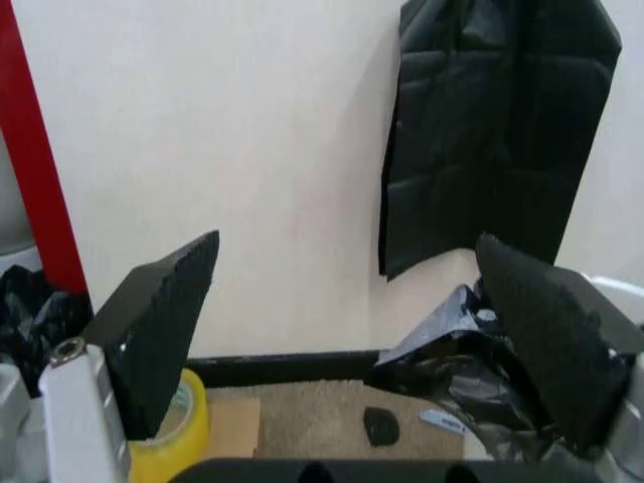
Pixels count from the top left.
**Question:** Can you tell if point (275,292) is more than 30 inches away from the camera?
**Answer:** no

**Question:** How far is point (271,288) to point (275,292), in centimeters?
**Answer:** It's about 0.9 centimeters.

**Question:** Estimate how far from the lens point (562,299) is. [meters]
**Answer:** Point (562,299) sits about 0.086 meters away.

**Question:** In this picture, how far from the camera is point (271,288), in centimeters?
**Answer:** Looks like 55.2 centimeters.

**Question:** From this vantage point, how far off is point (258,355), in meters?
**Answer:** Roughly 0.601 meters from the viewpoint.

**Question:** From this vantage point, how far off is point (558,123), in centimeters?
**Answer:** Estimated at 44.2 centimeters.

